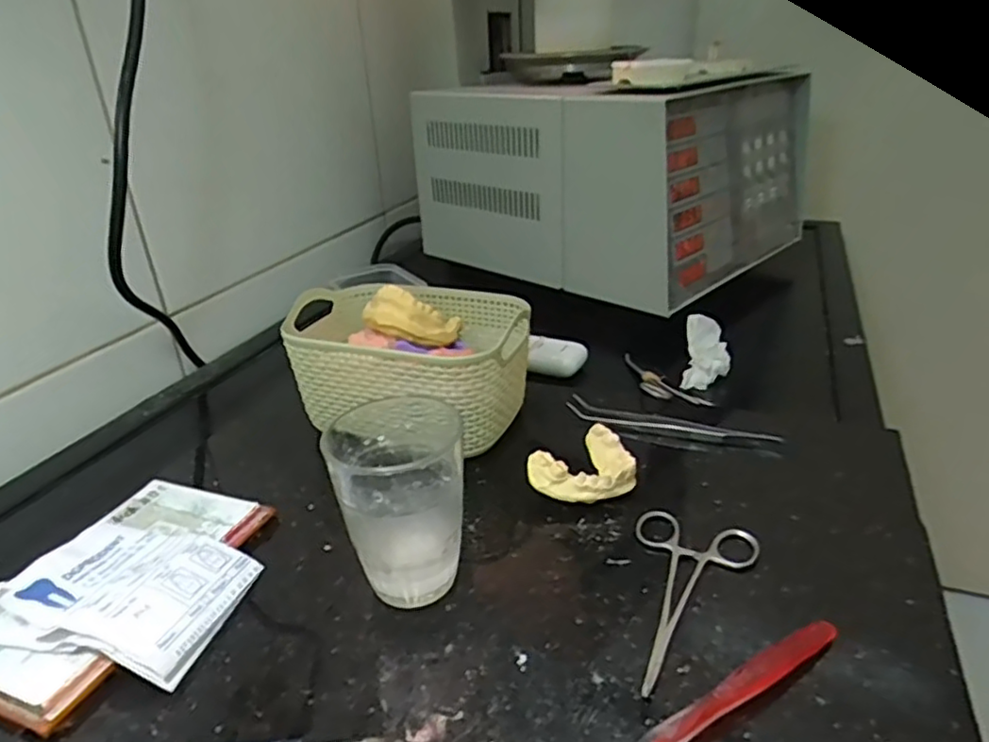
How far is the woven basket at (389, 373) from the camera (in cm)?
49.1
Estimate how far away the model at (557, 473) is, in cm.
40.9
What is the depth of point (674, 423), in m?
0.465
